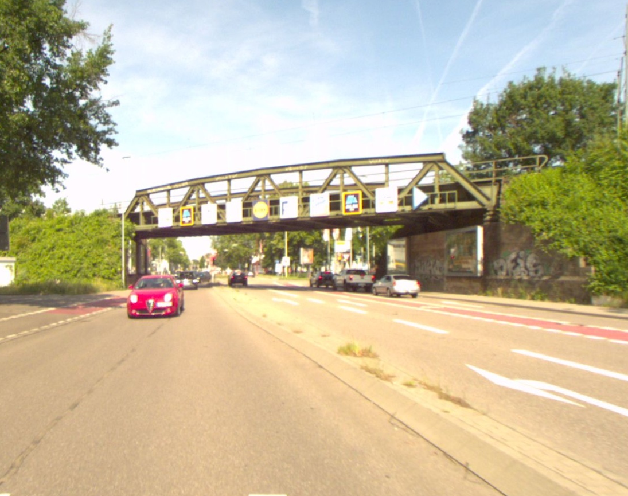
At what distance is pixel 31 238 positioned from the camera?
42018mm

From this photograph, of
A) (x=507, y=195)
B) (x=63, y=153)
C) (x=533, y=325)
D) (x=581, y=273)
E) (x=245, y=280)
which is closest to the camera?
(x=533, y=325)

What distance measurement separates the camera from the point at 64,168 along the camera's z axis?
774 inches

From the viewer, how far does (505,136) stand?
47083mm

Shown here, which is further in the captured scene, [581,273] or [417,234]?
[417,234]

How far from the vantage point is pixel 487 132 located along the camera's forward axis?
159ft

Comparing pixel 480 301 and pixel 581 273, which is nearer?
pixel 581 273

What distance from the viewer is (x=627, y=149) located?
3018cm

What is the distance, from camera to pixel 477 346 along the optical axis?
11.8 metres

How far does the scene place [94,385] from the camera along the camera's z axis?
697 cm

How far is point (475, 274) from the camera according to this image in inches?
1295

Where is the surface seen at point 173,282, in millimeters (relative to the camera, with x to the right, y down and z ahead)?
(-5021, 1187, 17593)

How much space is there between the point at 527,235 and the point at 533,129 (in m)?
18.9

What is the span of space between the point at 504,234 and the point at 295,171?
1399 cm

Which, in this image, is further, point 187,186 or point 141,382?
point 187,186

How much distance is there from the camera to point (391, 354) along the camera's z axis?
10.3 metres

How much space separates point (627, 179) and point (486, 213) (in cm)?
808

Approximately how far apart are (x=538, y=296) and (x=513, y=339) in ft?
50.7

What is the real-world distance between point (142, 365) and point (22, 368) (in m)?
2.13

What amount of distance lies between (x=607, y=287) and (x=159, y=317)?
18.0 metres

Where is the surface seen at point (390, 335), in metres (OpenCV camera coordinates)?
(1.62, 2.11, 13.27)

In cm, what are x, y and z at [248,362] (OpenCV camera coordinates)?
(-121, 197, 889)

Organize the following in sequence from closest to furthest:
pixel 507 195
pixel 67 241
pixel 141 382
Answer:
1. pixel 141 382
2. pixel 507 195
3. pixel 67 241
